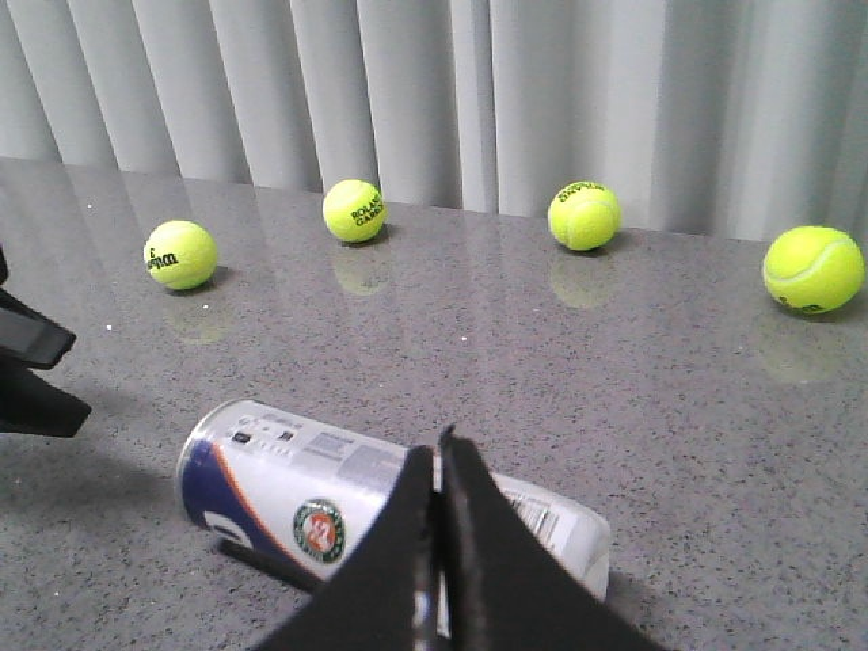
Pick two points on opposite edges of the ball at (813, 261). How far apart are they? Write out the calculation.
True size ≈ 6.5 cm
Edges: (813, 227), (813, 312)
Size in the image = 312 - 227 = 85 px
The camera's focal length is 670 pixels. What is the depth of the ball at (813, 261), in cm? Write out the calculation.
Distance from the camera = focal length · true size / size in the image = 670 · 6.5 / 85 = 51.2 cm
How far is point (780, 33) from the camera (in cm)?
58.2
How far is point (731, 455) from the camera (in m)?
0.403
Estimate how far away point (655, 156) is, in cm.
66.6
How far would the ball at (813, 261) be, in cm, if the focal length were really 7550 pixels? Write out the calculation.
Distance from the camera = focal length · true size / size in the image = 7550 · 6.5 / 85 = 577.4 cm
